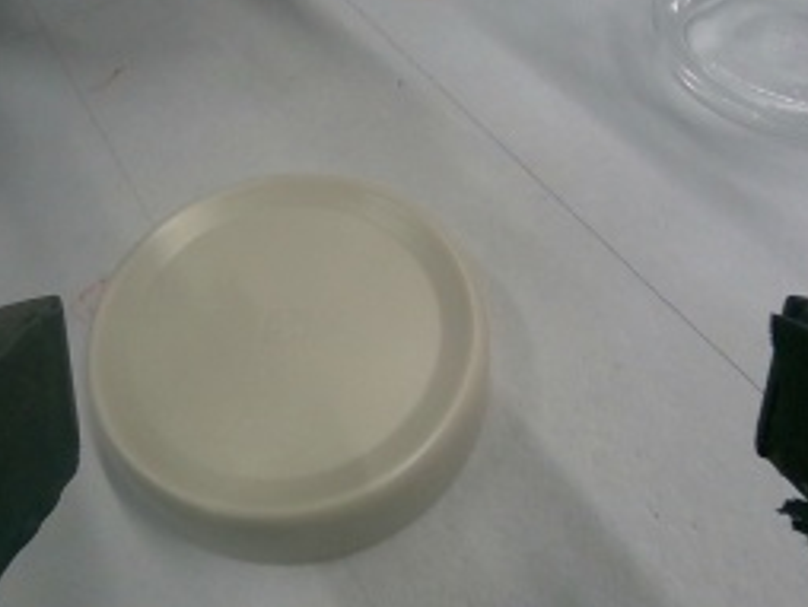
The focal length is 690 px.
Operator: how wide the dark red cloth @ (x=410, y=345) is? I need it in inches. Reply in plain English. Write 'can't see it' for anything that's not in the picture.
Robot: can't see it
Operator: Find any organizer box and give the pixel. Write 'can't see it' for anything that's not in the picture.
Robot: can't see it
